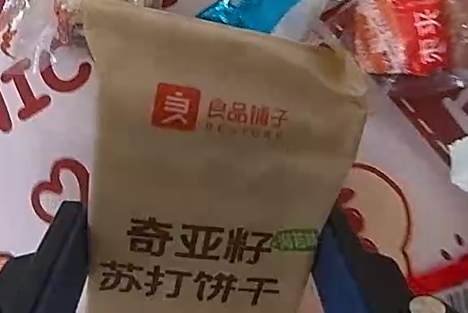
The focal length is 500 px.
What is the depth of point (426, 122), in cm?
21.5
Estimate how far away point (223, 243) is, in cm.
10.6
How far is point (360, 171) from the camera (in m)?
0.208
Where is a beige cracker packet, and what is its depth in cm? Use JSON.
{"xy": [228, 136], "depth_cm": 10.1}
